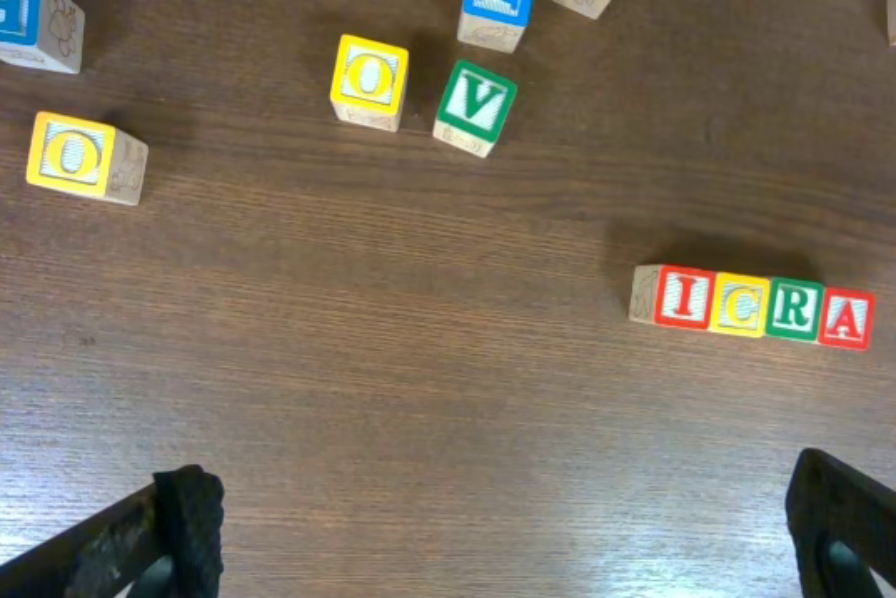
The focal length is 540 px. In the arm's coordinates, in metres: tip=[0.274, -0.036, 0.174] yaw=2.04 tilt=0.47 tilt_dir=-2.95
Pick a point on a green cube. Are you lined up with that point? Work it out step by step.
Green cube: at (796, 298)
Where the gripper would land: (435, 363)
Gap right in the picture ≈ 0.182 m
Gap up in the picture ≈ 0.036 m
Picture right, in the arm's axes = (cos(yaw), sin(yaw)) = (cos(2.04), sin(2.04)) = (-0.452, 0.892)
Picture up, in the arm's axes = (-sin(yaw), cos(yaw)) = (-0.892, -0.452)
Move = gap right × picture right + gap up × picture up = 0.182 × (-0.452, 0.892) + 0.036 × (-0.892, -0.452) = (-0.114, 0.146) m
Goal = tip + move = (0.274, -0.036) + (-0.114, 0.146) = (0.160, 0.110) m
Length of the move = √((-0.114)² + 0.146²) = 0.185 m
Lined up (within 0.02 m)? 0.185 ≥ 0.02, so no
